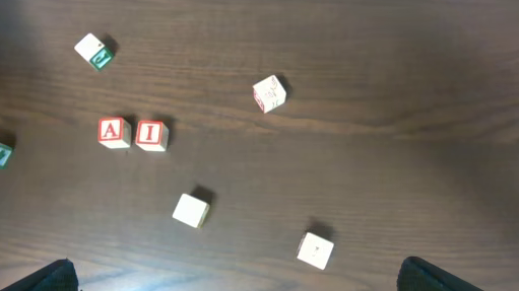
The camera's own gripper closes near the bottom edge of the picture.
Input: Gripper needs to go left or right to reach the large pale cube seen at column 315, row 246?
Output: right
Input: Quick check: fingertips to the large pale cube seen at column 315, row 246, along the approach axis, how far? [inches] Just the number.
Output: 8.5
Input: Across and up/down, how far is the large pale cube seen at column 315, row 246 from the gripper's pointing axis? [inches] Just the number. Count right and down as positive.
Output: (3.5, 6.3)
